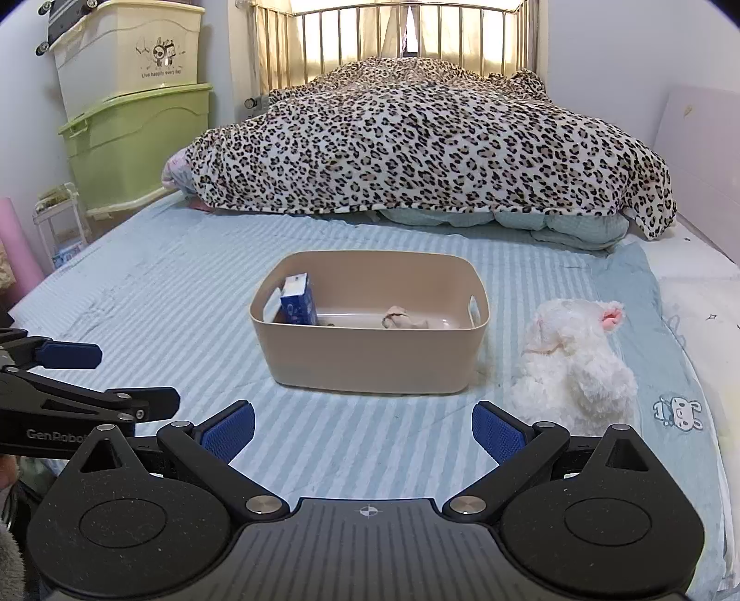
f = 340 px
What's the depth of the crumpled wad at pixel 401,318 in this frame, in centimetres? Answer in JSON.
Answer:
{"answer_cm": 45.9}
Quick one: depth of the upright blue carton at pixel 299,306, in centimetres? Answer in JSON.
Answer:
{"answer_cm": 48.6}
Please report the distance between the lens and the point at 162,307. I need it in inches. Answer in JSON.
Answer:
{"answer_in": 23.6}
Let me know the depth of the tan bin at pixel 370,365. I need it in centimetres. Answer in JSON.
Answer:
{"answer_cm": 40.8}
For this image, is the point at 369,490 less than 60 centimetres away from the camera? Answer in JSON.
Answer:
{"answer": true}
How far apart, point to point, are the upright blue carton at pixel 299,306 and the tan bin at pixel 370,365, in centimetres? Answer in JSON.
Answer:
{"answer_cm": 14.8}
